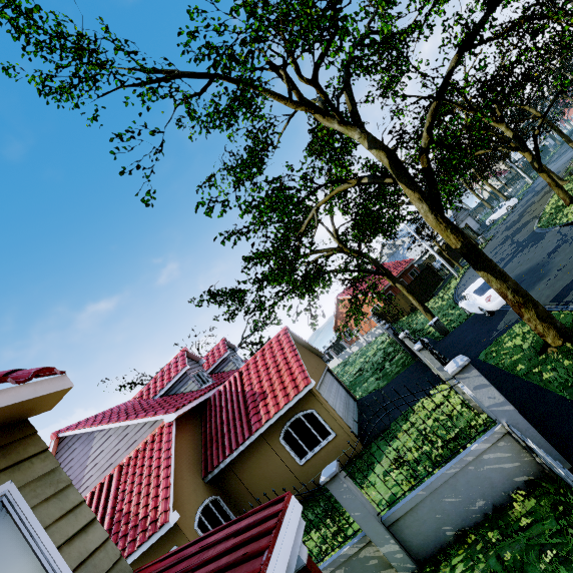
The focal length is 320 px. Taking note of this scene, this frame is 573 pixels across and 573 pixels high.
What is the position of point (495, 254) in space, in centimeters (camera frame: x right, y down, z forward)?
(1717, -252, 2608)

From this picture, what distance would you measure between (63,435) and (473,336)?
19704mm

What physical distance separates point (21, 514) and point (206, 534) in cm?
184

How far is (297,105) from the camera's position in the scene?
438 inches

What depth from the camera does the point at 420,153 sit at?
30.4ft

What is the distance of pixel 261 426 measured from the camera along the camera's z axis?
12904 mm

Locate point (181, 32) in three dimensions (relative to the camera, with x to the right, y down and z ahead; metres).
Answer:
(-2.63, -6.37, 8.35)

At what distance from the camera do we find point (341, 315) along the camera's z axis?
4362 centimetres

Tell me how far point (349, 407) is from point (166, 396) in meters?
10.4

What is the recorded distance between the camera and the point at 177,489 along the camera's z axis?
39.5 ft

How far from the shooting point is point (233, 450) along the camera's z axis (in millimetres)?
13125

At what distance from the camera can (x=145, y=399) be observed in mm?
18841

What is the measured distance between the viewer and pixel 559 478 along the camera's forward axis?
519 centimetres

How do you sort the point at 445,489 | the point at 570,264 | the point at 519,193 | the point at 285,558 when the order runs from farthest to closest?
the point at 519,193
the point at 570,264
the point at 445,489
the point at 285,558

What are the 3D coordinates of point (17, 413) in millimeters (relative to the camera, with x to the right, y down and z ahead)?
(-3042, 1446, 3645)

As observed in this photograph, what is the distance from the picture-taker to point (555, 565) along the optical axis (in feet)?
13.9

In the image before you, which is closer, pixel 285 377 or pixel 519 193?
pixel 285 377

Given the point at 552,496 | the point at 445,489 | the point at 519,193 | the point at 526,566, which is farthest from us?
the point at 519,193

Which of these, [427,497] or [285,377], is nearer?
[427,497]

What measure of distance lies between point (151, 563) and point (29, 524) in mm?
1294

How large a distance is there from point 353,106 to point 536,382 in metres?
9.43

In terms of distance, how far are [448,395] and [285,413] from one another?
20.7 ft

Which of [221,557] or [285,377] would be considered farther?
[285,377]
